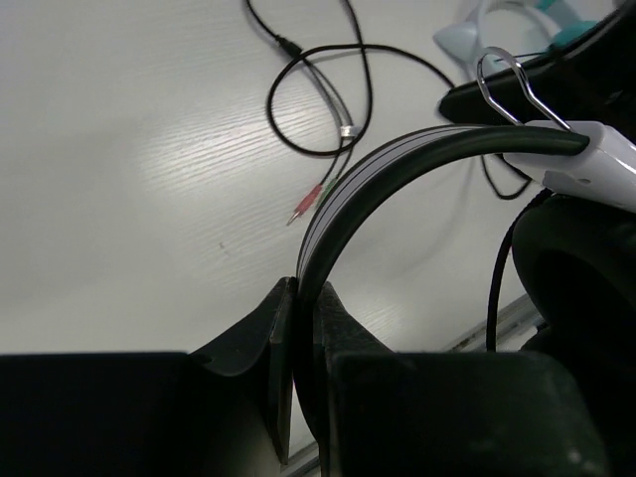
Of the two, the surface at (134, 86) and the thin black headband at pixel (398, 164), which is closest to the camera? If something is missing from the image, reply "can't see it". The thin black headband at pixel (398, 164).
Quick one: depth of the surface at (339, 177)? No need to be exact. 0.38 m.
